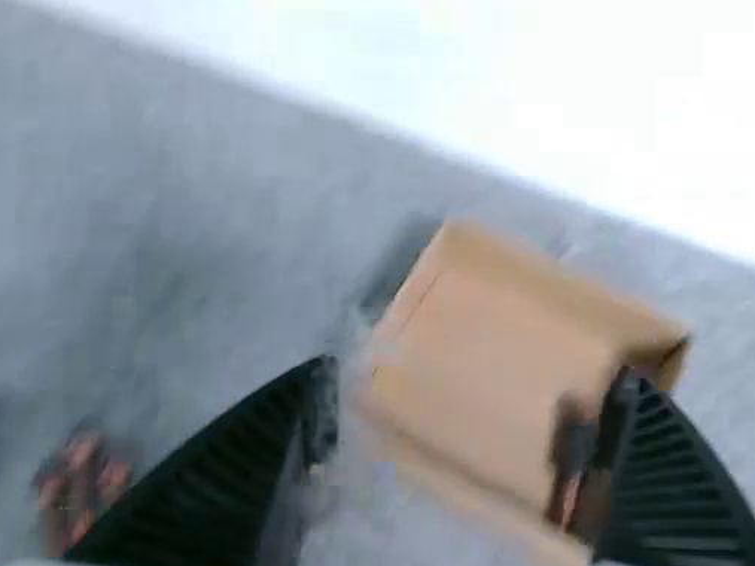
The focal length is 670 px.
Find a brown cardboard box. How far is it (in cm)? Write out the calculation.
Pixel: (489, 335)
Edges: (452, 501), (569, 273)
Apparent size = √((569 − 452)² + (501 − 273)²) = 256 px
True size ≈ 15.2 cm
Distance from the camera = focal length × true size / apparent size = 670 × 15.2 / 256 = 39.8 cm
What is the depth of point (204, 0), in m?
0.522
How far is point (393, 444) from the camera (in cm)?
36.3
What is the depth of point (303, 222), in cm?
47.3
